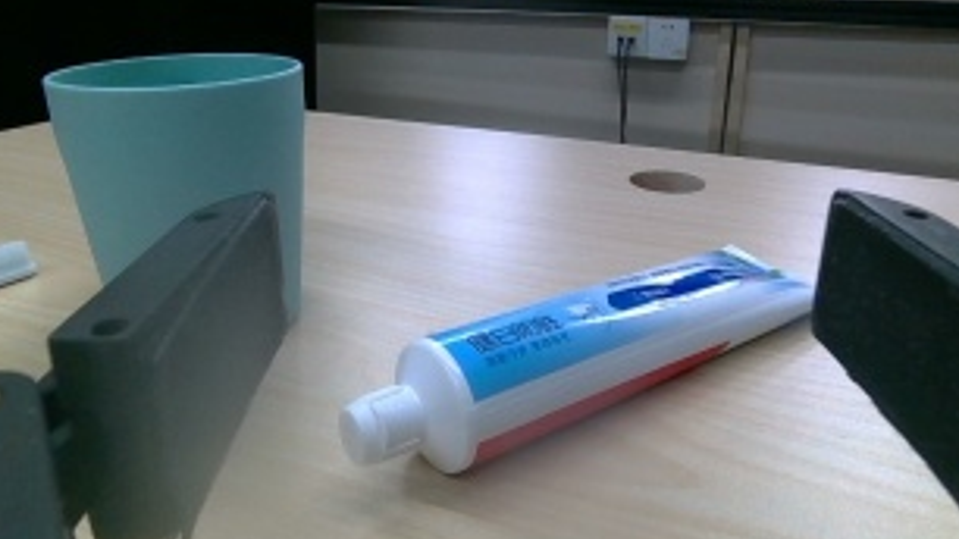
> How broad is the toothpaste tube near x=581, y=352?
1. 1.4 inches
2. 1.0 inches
1
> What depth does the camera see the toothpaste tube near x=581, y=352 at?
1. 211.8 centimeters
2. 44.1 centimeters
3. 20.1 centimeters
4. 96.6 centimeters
3
